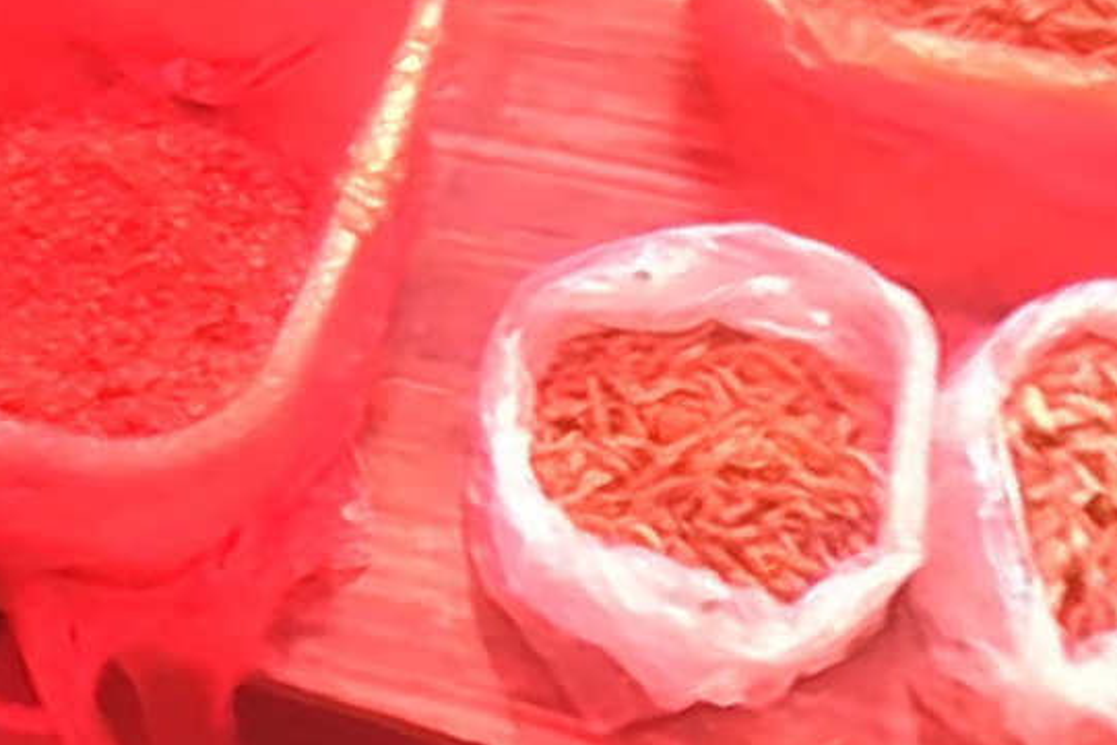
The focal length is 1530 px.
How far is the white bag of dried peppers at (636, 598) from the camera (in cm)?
68.5
